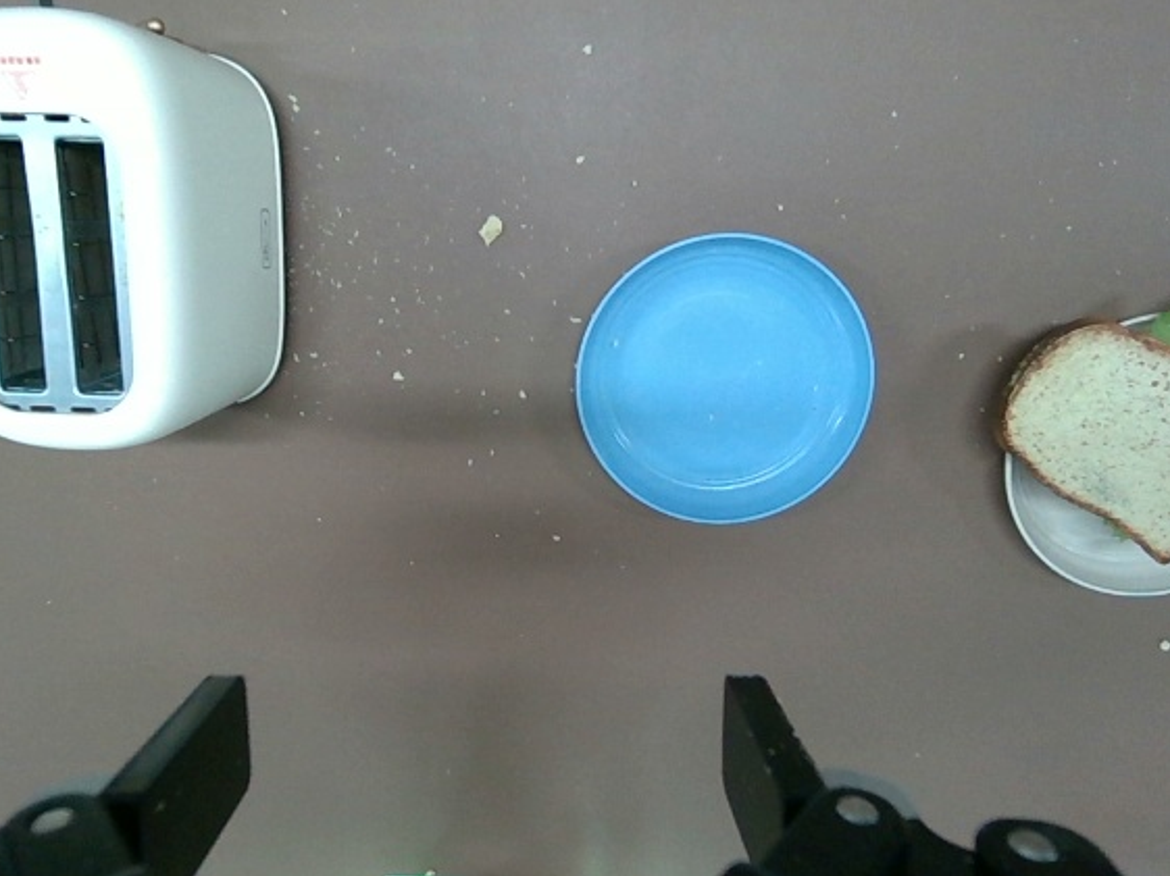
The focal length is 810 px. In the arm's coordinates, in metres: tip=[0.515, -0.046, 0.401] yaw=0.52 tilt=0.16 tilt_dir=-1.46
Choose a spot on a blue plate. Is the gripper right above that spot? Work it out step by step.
Blue plate: at (725, 383)
Where the gripper would land: (561, 340)
Gap right in the image ≈ 0.115 m
Gap up in the image ≈ -0.031 m
Image right, in the arm's axes = (cos(yaw), sin(yaw)) = (cos(0.52), sin(0.52)) = (0.868, 0.497)
Image up, in the arm's axes = (-sin(yaw), cos(yaw)) = (-0.497, 0.868)
Move = gap right × image right + gap up × image up = 0.115 × (0.868, 0.497) + (-0.031) × (-0.497, 0.868) = (0.115, 0.030) m
Target = tip + move = (0.515, -0.046) + (0.115, 0.030) = (0.630, -0.016) m
Length of the move = √(0.115² + 0.030²) = 0.119 m
Lined up (within 0.02 m)? 0.119 ≥ 0.02, so no
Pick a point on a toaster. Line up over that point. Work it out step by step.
Toaster: at (100, 182)
Where the gripper would land: (561, 340)
Gap right in the image ≈ -0.236 m
Gap up in the image ≈ 0.112 m
Image right, in the arm's axes = (cos(yaw), sin(yaw)) = (cos(0.52), sin(0.52)) = (0.868, 0.497)
Image up, in the arm's axes = (-sin(yaw), cos(yaw)) = (-0.497, 0.868)
Move = gap right × image right + gap up × image up = -0.236 × (0.868, 0.497) + 0.112 × (-0.497, 0.868) = (-0.261, -0.020) m
Target = tip + move = (0.515, -0.046) + (-0.261, -0.020) = (0.254, -0.066) m
Length of the move = √((-0.261)² + (-0.020)²) = 0.262 m
Lined up before the move (within 0.02 m)? 0.262 ≥ 0.02, so no
